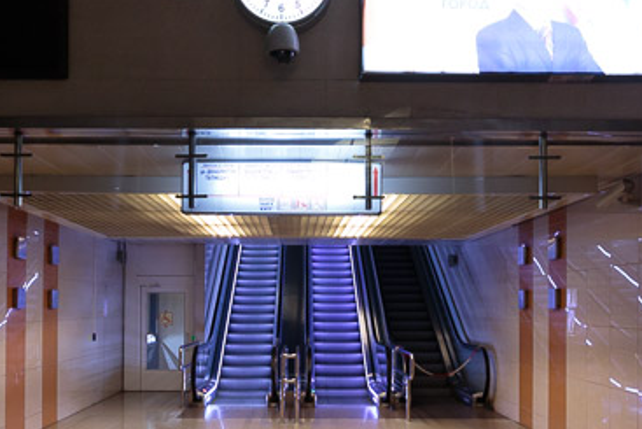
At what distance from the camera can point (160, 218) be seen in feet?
26.4

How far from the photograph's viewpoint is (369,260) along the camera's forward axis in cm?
1335

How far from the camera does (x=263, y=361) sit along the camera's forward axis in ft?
38.8

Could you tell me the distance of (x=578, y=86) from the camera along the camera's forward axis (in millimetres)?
4718

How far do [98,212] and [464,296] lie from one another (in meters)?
6.12

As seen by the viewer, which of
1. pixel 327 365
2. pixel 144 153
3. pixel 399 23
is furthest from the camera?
pixel 327 365

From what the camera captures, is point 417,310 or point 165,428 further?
point 417,310

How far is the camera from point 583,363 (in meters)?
7.15

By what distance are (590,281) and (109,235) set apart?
618 centimetres

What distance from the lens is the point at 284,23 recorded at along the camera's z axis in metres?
4.52

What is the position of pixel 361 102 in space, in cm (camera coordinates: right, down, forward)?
(24, -67, 465)

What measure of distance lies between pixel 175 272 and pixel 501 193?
670 cm

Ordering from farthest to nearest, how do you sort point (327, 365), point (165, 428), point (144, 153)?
point (327, 365) > point (165, 428) > point (144, 153)

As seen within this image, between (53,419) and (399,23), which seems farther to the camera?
(53,419)

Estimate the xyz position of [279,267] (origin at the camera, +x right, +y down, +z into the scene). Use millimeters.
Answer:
(-765, 957, 13611)

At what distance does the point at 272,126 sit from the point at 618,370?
12.2 ft

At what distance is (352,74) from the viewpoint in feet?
15.2

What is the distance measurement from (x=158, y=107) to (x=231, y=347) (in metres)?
8.06

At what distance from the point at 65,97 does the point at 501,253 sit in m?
6.60

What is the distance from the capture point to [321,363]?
38.7 feet

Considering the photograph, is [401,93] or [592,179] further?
[592,179]

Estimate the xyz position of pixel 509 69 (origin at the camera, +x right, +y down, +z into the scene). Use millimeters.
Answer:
(1119, -858, 4621)

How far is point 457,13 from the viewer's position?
464 cm
